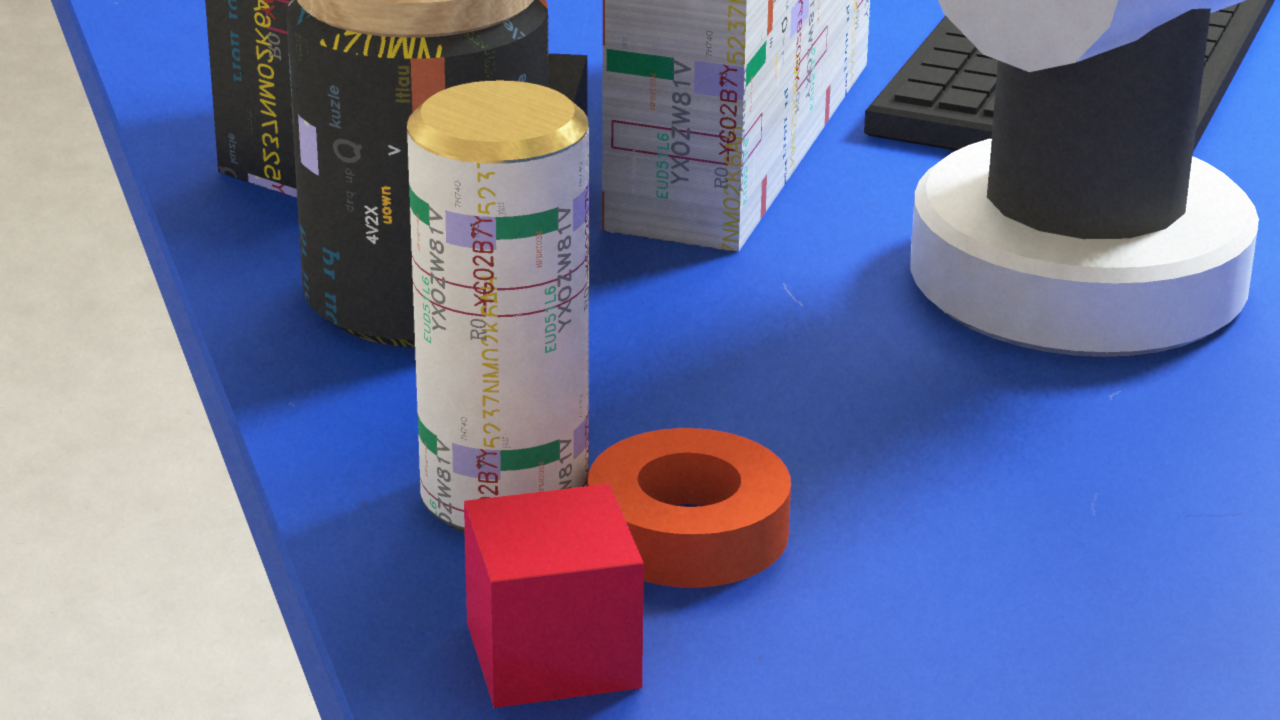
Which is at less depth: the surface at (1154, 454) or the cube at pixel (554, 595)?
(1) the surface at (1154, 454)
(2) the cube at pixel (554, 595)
2
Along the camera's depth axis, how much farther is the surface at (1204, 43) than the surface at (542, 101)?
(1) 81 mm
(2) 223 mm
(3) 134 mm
3
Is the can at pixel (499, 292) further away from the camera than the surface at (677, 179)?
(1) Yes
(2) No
2
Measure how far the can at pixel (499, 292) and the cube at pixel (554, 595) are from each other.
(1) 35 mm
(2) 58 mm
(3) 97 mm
3
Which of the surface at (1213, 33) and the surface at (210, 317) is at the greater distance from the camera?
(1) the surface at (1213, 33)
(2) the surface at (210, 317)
1
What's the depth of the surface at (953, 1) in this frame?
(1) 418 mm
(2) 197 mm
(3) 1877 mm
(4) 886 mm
4
